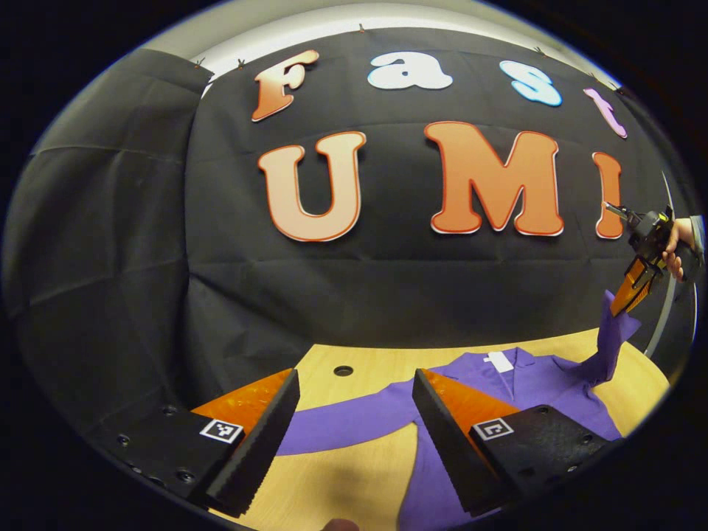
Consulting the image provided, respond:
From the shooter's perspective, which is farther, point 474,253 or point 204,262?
point 204,262

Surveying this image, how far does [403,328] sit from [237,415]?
0.67 m

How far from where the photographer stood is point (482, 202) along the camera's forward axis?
500 mm

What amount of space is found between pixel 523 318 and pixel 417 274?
404 mm

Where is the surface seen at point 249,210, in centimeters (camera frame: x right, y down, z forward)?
(-32.1, -19.5, 66.2)

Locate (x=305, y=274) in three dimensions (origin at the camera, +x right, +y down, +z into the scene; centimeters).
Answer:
(-14.5, 3.1, 69.5)

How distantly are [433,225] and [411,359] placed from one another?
1.503ft

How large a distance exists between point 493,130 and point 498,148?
6.2 cm

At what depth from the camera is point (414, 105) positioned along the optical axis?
46.8 centimetres

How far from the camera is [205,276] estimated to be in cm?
70.5

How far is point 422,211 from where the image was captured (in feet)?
1.82

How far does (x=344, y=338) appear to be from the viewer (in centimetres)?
76.1

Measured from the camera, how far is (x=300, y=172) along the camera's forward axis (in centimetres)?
60.1

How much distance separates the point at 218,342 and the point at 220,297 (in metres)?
0.19

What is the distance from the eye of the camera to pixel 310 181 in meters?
0.60

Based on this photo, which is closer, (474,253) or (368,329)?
(474,253)

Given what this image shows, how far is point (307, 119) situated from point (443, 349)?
909 millimetres

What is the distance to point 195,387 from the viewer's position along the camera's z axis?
609mm

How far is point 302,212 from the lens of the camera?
2.077 ft

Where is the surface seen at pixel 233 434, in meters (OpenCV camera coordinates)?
(-0.046, 0.072, 0.058)

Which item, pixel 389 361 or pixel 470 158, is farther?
pixel 389 361
